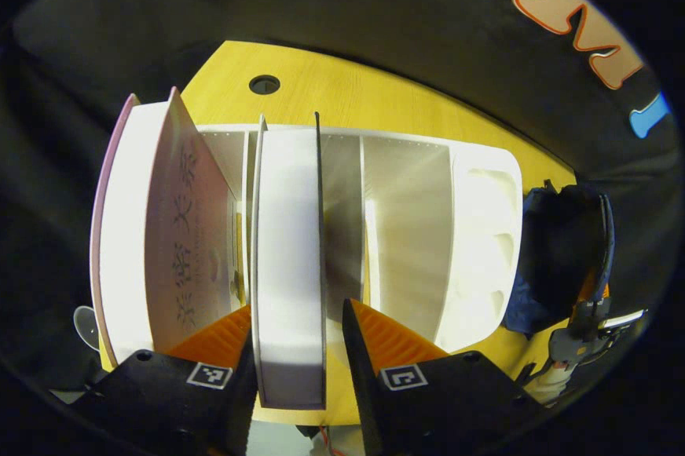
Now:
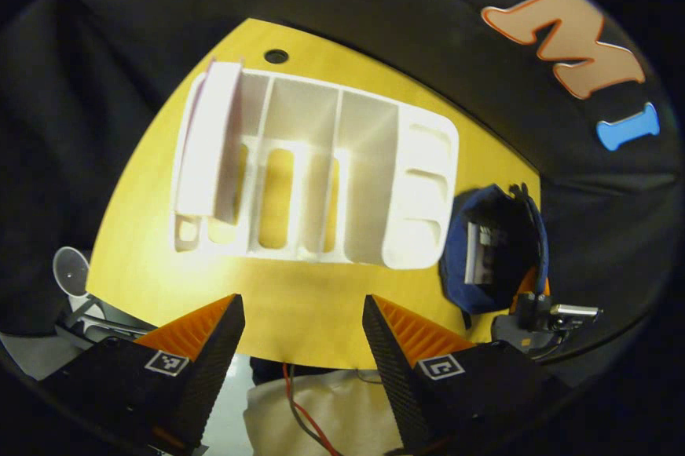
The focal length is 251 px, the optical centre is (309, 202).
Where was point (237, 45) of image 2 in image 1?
[216, 77]
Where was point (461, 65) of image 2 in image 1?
[488, 65]
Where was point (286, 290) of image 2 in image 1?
hidden
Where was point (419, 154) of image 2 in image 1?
[483, 200]
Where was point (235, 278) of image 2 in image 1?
hidden
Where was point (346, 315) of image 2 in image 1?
hidden
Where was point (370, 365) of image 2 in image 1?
hidden
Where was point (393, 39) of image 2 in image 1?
[404, 42]
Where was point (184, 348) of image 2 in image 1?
on the gripper
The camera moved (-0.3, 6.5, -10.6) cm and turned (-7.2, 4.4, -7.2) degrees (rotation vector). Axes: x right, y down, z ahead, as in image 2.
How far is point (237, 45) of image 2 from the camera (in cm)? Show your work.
Match in image 1: (216, 77)
Lens distortion: too large to triangulate
Estimated depth: about 44.2 cm
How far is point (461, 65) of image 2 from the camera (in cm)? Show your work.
Match in image 1: (488, 65)
Lens distortion: too large to triangulate
Estimated depth: about 37.0 cm
